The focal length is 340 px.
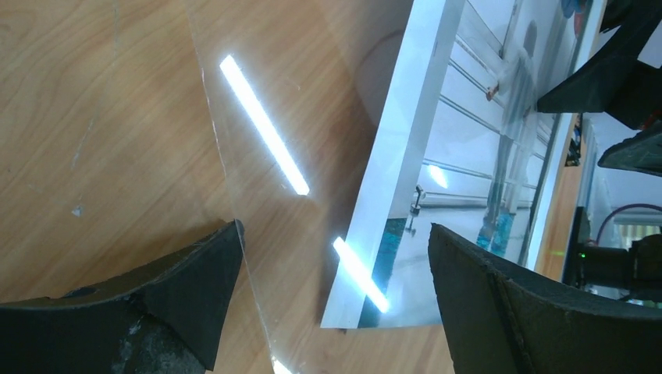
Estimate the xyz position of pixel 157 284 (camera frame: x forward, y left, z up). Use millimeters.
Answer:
(78, 42, -22)

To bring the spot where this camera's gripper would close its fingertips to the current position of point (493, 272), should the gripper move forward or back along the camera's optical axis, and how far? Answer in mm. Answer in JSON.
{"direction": "back", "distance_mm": 59}

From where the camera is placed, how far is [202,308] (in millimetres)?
102

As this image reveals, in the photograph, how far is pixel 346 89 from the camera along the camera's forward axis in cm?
20.3

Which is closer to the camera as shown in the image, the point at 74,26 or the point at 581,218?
the point at 74,26

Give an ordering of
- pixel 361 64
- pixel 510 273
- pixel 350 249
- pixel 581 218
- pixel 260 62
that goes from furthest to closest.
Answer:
pixel 581 218, pixel 361 64, pixel 350 249, pixel 260 62, pixel 510 273

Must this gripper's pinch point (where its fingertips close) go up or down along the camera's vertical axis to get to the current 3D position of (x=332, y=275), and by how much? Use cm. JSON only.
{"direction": "down", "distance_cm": 3.1}

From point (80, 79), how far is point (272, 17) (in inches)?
3.60

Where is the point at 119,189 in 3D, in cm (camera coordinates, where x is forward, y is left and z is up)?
(12.2, 8.0, 0.0)

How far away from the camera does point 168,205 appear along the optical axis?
134mm

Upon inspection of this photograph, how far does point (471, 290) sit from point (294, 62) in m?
0.14

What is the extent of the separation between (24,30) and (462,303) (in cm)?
16.3

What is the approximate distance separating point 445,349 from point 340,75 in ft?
0.75

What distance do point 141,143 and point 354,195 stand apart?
0.385 ft

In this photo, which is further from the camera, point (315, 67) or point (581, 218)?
point (581, 218)

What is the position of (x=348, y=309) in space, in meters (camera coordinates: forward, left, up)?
(0.192, -0.006, -0.068)

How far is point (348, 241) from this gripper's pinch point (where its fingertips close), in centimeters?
3.8

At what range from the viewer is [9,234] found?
0.10m

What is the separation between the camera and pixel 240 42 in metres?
0.16

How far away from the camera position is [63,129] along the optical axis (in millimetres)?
112

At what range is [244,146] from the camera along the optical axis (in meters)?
0.16

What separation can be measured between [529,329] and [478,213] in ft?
0.72

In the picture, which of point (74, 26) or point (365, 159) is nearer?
point (74, 26)

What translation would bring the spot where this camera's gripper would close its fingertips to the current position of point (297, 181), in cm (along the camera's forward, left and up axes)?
(2.8, 1.9, 2.2)

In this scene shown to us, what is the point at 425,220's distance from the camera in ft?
0.75

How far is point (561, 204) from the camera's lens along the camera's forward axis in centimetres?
51.8

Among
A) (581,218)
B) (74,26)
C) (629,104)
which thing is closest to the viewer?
(74,26)
